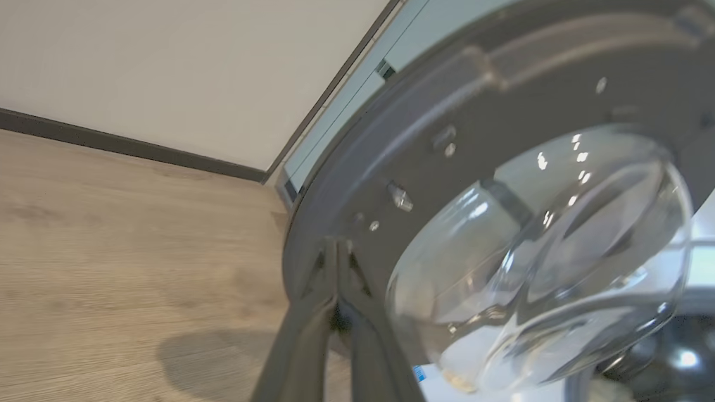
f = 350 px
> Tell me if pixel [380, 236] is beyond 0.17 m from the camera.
Yes
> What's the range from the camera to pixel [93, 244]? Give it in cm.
Somewhere near 61.9 cm.
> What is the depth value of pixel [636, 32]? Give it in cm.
Roughly 21.0 cm.
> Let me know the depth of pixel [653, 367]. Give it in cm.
It's 49.3 cm away.
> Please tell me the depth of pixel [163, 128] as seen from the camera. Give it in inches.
36.7 in.
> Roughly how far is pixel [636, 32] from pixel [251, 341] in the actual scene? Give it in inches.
Somewhere around 27.6 in.
